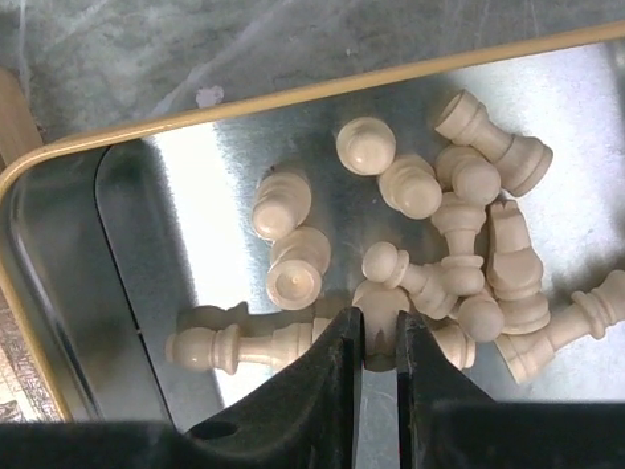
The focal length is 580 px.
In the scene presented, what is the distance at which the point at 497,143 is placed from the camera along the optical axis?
151 mm

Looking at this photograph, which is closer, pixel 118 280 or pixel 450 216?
pixel 450 216

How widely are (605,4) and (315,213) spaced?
105 millimetres

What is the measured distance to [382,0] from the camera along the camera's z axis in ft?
0.53

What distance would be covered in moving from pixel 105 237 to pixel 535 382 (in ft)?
0.47

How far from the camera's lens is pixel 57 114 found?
6.87 inches

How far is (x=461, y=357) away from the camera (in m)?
0.16

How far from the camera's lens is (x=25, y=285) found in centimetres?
12.8

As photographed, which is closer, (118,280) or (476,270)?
(476,270)

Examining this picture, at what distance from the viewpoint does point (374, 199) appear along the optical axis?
0.562 feet

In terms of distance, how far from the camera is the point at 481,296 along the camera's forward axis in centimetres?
15.8

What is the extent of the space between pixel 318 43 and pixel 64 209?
0.261 feet

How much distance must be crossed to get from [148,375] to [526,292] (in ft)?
0.38

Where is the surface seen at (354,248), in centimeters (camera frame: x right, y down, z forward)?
(1.3, 0.4, 17.5)

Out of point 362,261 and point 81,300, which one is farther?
point 362,261

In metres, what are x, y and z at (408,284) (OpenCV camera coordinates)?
(0.027, 0.014, 0.159)

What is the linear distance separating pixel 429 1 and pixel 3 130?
11.7 centimetres

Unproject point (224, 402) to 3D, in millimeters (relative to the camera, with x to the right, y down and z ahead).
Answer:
(-27, 53, 188)

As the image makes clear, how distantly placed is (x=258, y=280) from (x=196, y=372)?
0.117 feet

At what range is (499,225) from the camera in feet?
0.51

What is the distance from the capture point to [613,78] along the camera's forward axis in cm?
15.9
